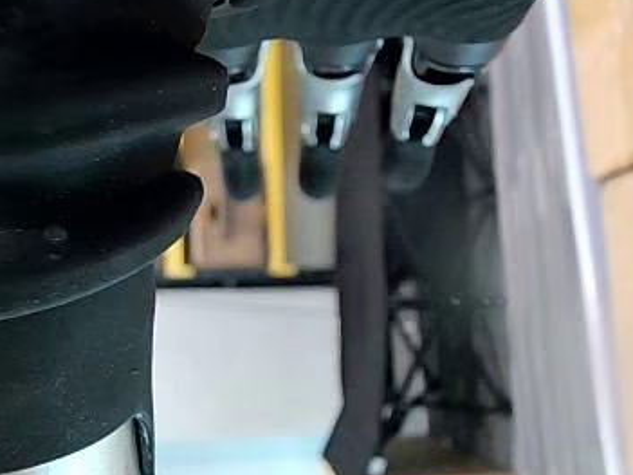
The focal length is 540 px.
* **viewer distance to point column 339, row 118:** 0.154 m.
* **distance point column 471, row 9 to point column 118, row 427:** 0.084 m.
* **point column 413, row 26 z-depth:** 0.093 m.
